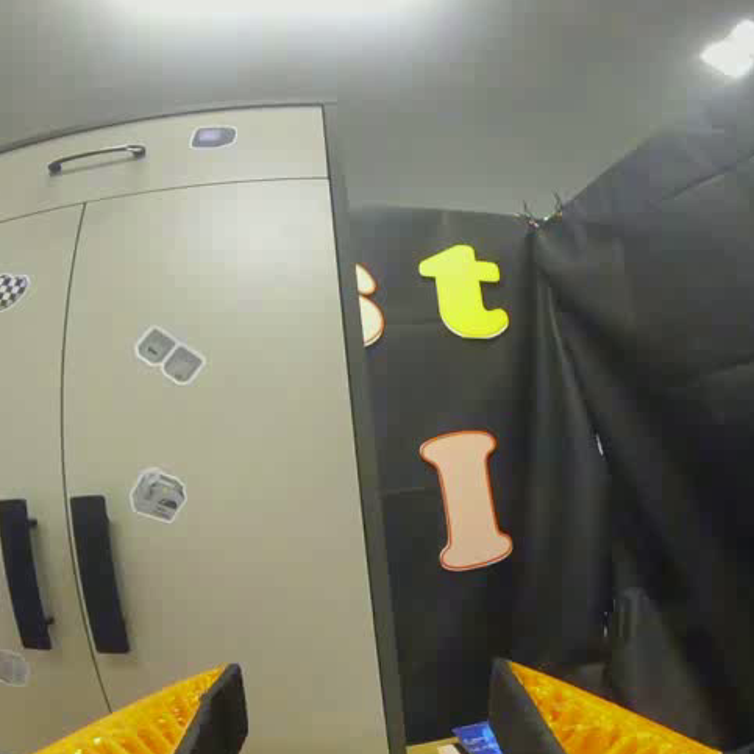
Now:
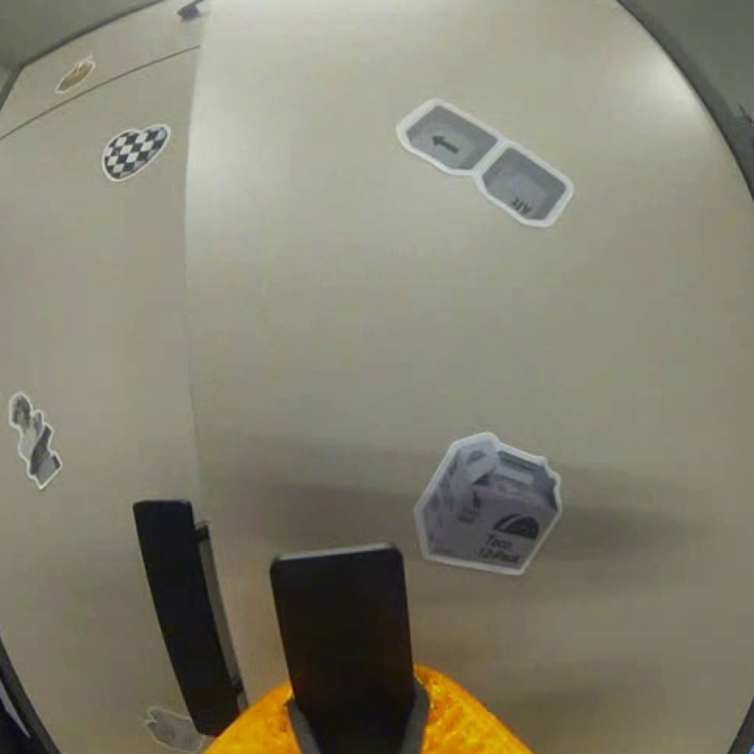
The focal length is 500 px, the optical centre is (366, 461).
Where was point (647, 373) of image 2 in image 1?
[211, 455]
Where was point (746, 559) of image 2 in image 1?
[267, 529]
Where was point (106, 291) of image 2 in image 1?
[19, 417]
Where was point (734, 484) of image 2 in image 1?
[254, 497]
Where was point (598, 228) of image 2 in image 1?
[199, 399]
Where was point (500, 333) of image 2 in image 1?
[156, 442]
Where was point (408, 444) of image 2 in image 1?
[124, 481]
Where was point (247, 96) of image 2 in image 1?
[77, 332]
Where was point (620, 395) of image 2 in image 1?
[200, 464]
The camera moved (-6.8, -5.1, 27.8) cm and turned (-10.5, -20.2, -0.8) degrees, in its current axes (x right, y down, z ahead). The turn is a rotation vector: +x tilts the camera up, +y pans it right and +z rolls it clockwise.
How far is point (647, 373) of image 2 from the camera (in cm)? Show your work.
Match in image 1: (211, 455)
Lens distortion: too large to triangulate
Depth by eye ~ 13.5 cm
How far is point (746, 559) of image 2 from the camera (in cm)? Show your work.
Match in image 1: (267, 529)
Lens distortion: too large to triangulate
Depth by eye ~ 13.5 cm
